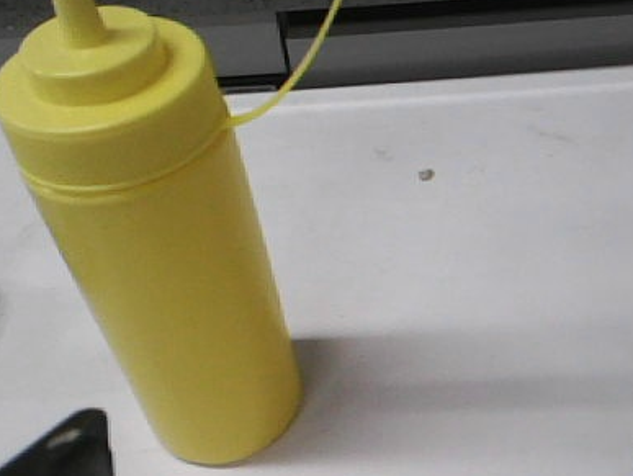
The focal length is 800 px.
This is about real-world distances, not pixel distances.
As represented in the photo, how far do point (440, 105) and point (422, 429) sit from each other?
22.9cm

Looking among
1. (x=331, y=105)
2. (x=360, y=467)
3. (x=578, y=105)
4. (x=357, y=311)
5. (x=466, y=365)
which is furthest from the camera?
(x=331, y=105)

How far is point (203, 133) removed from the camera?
229mm

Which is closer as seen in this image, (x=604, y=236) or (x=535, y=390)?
(x=535, y=390)

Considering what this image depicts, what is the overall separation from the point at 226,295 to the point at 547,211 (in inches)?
8.08

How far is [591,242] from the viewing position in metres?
0.384

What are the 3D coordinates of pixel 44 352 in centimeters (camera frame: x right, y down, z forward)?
(-12.4, 5.3, 38.2)

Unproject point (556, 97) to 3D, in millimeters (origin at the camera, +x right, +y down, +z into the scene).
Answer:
(144, -84, 474)

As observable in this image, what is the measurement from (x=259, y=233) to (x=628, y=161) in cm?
24.1

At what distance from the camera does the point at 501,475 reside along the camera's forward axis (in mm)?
303

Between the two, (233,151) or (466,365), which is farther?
(466,365)

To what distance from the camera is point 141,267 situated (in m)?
0.244

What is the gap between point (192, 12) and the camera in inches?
18.81

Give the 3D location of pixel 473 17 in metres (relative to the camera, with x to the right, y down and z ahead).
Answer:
(0.097, -0.136, 0.493)

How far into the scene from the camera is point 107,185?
8.77 inches

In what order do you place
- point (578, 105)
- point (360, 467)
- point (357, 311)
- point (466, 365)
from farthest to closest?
point (578, 105) > point (357, 311) > point (466, 365) > point (360, 467)

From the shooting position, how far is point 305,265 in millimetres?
401

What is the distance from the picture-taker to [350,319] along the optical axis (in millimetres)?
370

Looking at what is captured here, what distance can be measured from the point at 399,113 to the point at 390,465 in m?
0.239

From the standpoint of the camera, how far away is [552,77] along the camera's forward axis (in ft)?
1.604

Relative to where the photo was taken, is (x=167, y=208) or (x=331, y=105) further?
(x=331, y=105)

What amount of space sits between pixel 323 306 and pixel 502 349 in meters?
0.086

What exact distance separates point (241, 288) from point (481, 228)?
17.4 cm
